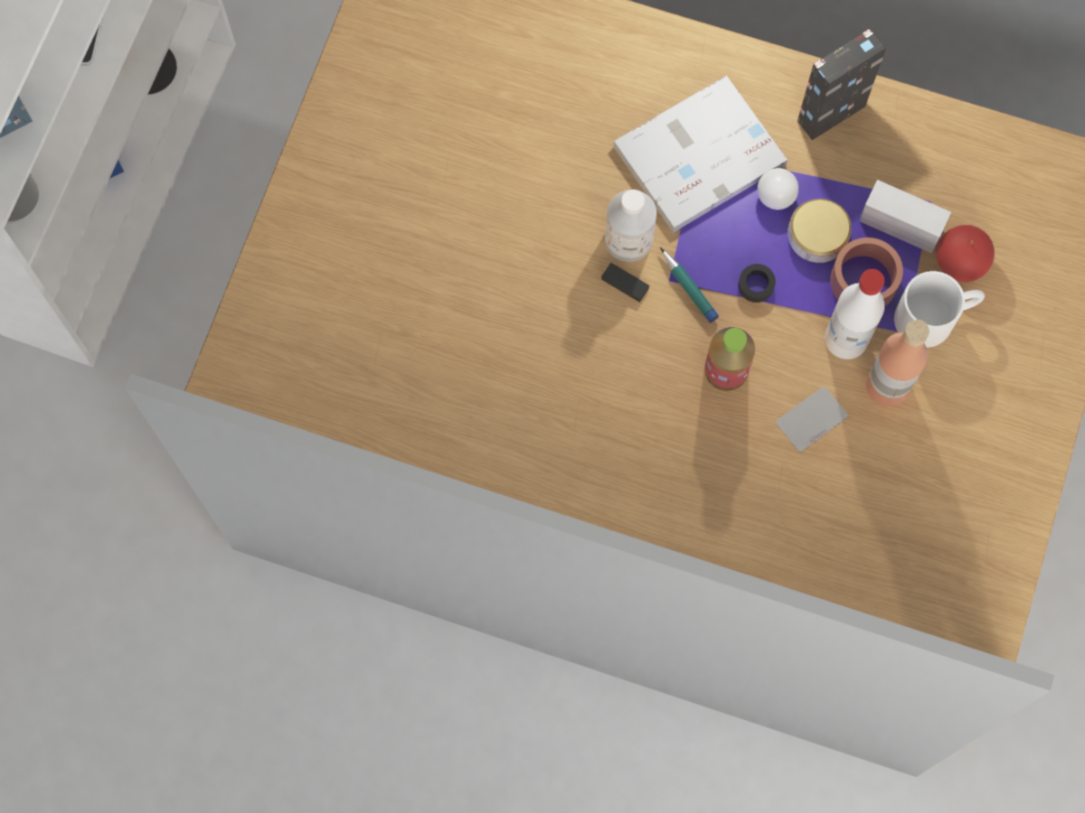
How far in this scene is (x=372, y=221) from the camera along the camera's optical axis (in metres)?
2.843

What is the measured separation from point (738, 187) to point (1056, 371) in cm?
50.5

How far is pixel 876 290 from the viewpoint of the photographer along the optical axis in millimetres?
2564

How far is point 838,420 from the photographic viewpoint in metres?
2.757

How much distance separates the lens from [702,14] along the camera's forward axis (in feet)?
10.988

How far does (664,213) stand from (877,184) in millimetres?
296

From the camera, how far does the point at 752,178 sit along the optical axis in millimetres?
2838

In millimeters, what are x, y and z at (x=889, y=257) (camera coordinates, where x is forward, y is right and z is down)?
(2787, 476, -204)

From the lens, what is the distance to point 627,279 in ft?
9.195

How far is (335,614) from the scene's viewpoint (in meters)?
3.383

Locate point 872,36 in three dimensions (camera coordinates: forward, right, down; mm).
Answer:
(2723, 442, -497)

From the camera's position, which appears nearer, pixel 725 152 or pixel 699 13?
pixel 725 152

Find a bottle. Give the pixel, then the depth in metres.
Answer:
(729, 359), 2.670 metres

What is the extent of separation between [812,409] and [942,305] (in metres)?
0.237

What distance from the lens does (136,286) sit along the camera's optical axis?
3.551m

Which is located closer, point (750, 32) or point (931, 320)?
point (931, 320)

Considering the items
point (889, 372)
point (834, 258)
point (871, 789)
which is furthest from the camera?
point (871, 789)

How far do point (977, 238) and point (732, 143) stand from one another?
36.7 centimetres
